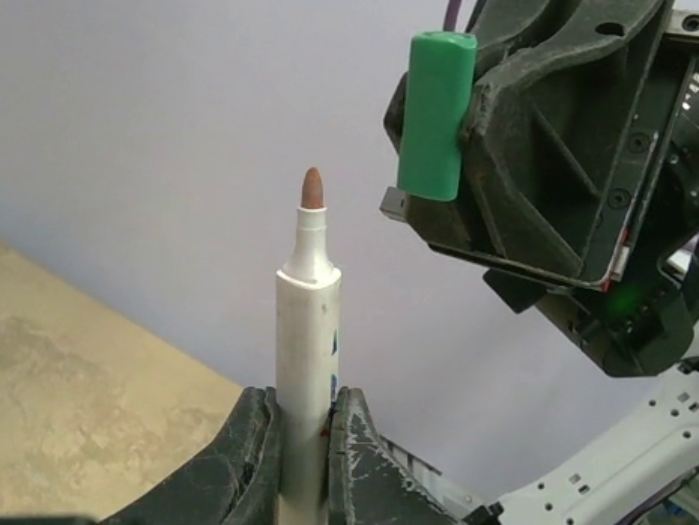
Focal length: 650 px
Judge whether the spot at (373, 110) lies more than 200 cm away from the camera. no
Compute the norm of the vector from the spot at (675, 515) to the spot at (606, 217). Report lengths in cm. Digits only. 135.7
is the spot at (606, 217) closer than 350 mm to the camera yes
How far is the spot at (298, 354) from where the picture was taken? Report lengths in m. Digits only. 0.124
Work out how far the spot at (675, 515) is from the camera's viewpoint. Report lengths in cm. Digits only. 128.7
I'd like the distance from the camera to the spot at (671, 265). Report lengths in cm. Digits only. 32.8
